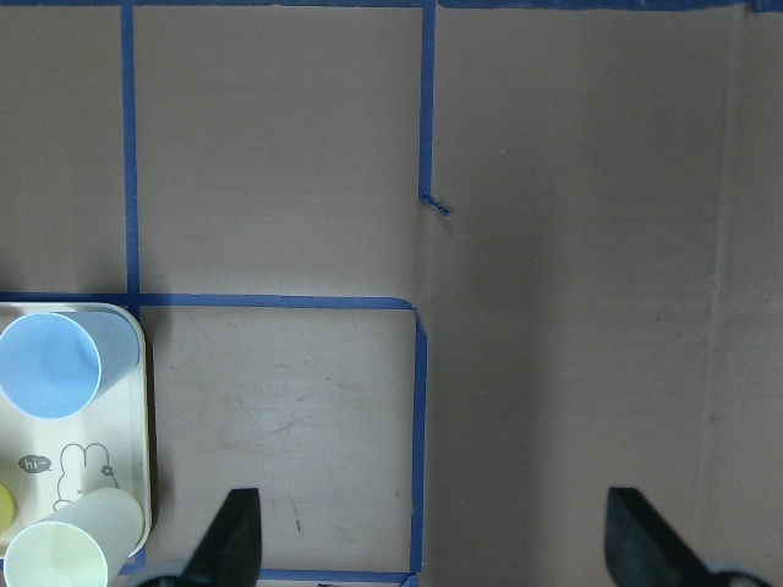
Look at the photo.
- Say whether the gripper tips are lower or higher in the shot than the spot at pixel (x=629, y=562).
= higher
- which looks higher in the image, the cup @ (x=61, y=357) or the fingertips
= the cup @ (x=61, y=357)
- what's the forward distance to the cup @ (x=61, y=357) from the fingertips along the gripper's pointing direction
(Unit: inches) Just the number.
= 11.6
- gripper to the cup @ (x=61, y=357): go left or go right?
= left
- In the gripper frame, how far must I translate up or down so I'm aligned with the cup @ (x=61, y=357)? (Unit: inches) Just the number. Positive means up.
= -1.0
